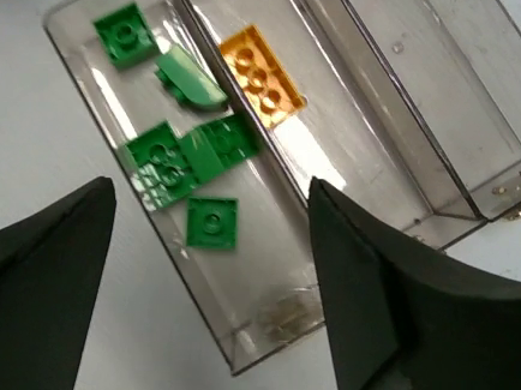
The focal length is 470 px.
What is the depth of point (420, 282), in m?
0.071
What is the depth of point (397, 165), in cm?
31.8
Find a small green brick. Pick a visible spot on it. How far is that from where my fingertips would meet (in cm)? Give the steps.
Where the fingertips would meet: at (210, 190), depth ≈ 14.9 cm
Small green brick: at (213, 217), depth ≈ 29.5 cm
Forward = object depth - fingertip depth = 29.5 - 14.9 = 14.6 cm
Right of the fingertips ≈ -0.5 cm
Down from the fingertips ≈ 3.3 cm
Straight-line distance = √(forward² + right² + down²) = √(14.6² + (-0.5)² + 3.3²) = 15.0 cm
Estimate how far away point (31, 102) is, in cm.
32.6
